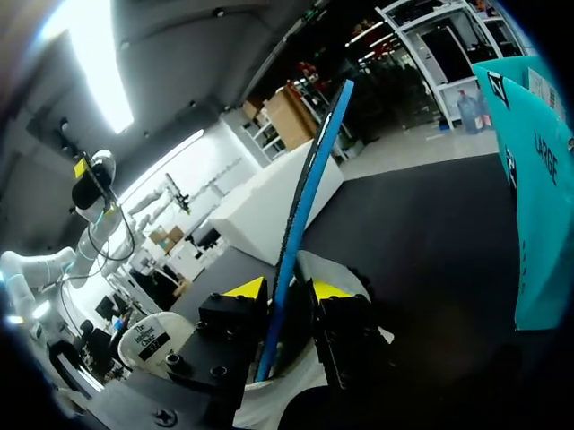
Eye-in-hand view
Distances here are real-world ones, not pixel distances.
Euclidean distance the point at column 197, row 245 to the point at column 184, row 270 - 92.6 inches
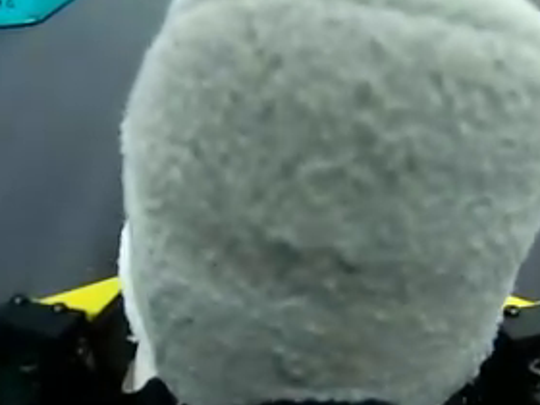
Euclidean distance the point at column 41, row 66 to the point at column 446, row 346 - 11.3 inches
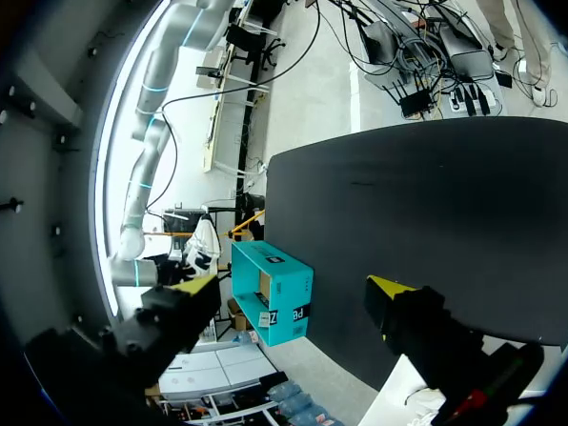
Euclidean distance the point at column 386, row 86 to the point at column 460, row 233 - 41.1 inches
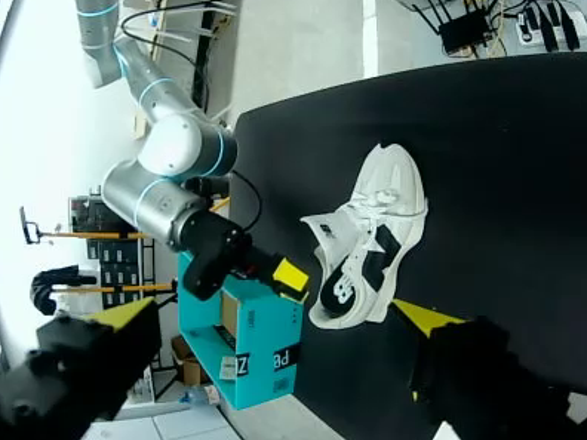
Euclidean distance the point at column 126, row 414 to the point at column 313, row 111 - 138.1 inches
